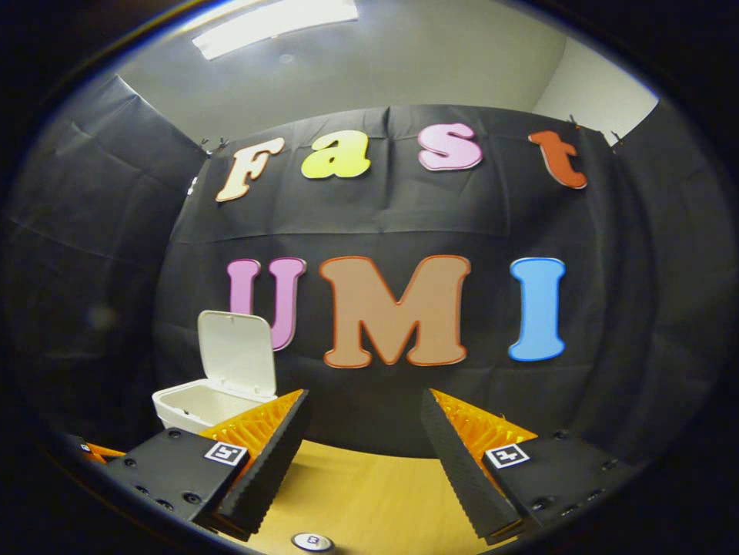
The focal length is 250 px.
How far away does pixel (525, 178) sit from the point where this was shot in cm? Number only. 57.4
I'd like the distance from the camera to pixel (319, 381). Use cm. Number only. 59.2
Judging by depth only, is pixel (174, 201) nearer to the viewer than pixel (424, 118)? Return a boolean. false
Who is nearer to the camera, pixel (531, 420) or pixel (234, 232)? pixel (531, 420)
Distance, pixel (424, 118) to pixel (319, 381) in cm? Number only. 100.8
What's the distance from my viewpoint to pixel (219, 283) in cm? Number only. 77.5
